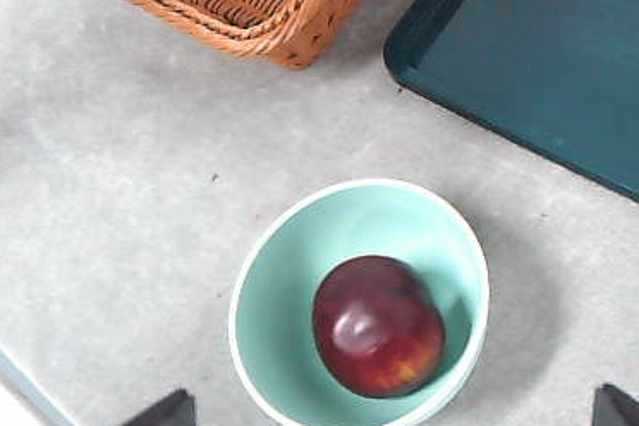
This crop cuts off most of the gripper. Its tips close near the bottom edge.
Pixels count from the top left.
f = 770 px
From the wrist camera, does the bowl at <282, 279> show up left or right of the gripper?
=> left
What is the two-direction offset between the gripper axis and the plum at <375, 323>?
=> left 0.3 inches, down 3.5 inches
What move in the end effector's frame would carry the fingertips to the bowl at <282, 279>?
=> left 2.2 inches, down 3.7 inches, forward 9.9 inches
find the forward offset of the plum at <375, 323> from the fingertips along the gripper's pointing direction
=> around 7.5 inches
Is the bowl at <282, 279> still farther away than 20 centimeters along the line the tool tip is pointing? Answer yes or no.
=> yes
